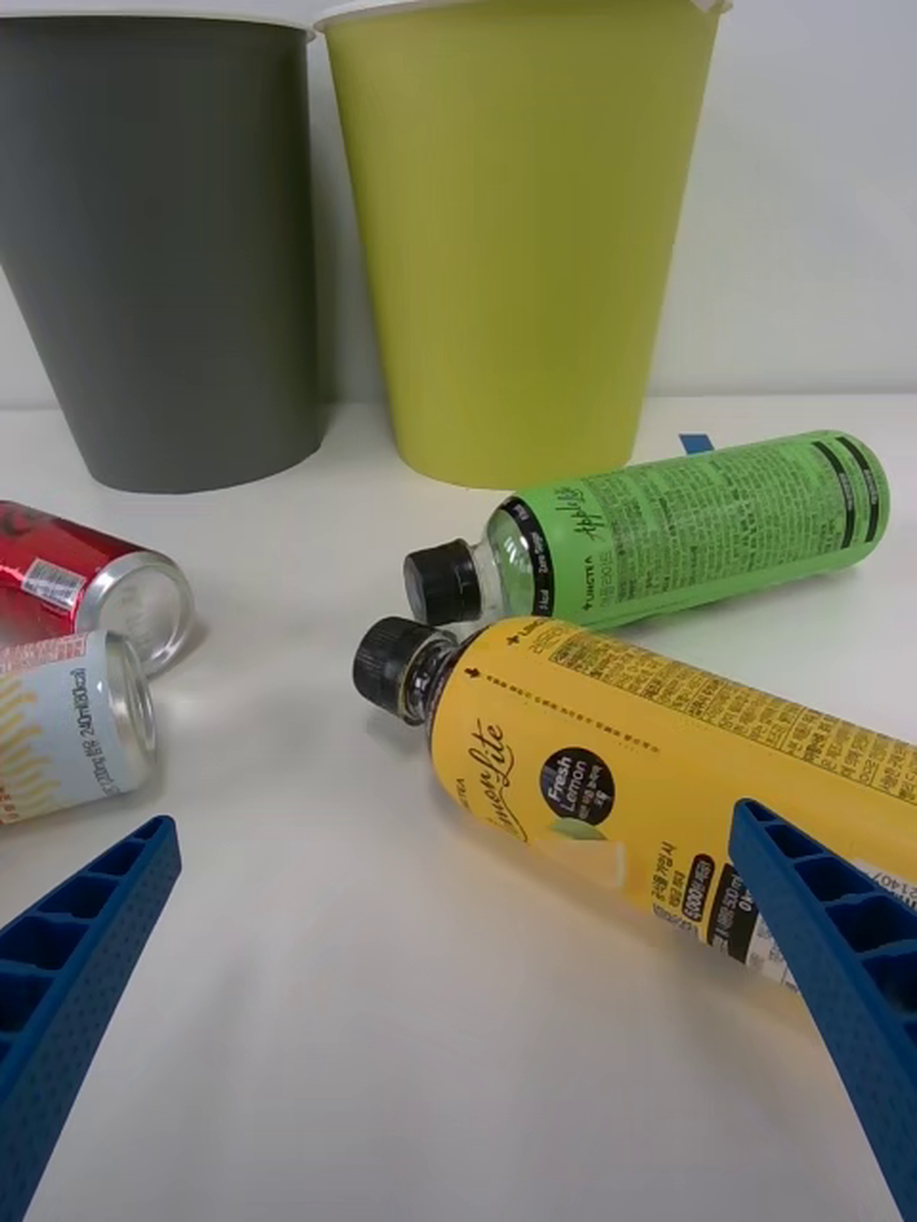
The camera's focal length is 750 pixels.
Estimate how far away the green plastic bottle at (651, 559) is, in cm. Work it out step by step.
Real size ≈ 6.1 cm
Edges: (630, 467), (664, 614)
Apparent size = √((664 − 630)² + (614 − 467)²) = 151 px
Depth = focal length × real size ÷ apparent size = 750 × 6.1 ÷ 151 = 30.3 cm
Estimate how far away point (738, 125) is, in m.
0.48
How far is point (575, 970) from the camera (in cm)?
19.2
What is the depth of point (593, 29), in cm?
30.6
